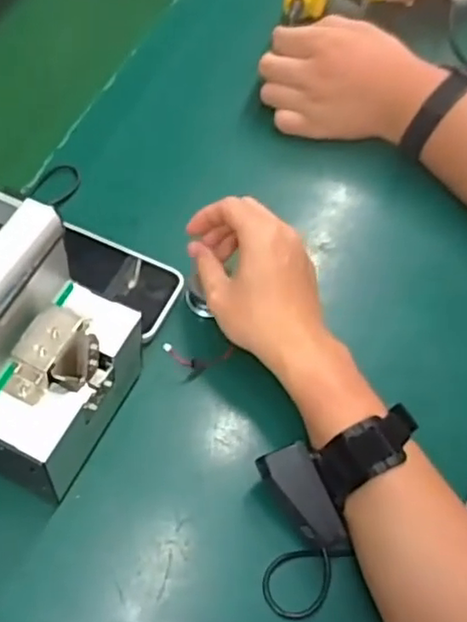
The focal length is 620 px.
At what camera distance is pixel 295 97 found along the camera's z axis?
0.635 m

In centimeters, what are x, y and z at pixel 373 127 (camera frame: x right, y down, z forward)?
(12.3, -16.1, 63.5)

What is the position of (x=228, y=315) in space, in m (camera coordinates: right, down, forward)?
(-0.006, 0.007, 0.455)

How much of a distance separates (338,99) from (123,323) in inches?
13.36

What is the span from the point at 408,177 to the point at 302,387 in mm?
306

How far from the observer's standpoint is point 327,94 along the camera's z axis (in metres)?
0.629

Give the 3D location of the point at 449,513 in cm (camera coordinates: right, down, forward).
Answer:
(13.2, 13.0, 39.4)

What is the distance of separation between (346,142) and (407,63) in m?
0.084

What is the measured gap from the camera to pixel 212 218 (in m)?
0.481

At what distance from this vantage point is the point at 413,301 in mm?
681

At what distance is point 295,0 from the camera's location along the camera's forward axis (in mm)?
701

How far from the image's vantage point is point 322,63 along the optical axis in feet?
2.026

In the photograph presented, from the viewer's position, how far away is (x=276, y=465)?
40.6 cm

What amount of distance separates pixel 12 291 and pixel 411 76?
42.4 cm

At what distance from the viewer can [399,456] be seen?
0.403 m

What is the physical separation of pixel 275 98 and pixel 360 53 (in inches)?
3.23

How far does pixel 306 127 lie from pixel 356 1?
0.179 m

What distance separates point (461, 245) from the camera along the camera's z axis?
64.1 cm
